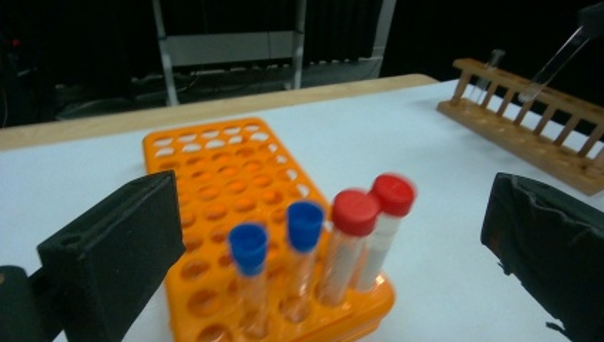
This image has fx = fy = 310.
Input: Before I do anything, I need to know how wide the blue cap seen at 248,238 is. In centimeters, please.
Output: About 1.3 centimeters.
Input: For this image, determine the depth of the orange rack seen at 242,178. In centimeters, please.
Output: About 25.7 centimeters.
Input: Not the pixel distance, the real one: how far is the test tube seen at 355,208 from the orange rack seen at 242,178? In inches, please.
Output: About 5.7 inches.
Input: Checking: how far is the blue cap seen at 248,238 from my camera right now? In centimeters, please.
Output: About 12.6 centimeters.
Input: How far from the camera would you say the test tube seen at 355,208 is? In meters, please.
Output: About 0.133 meters.
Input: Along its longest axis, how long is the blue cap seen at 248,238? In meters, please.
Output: About 0.021 meters.
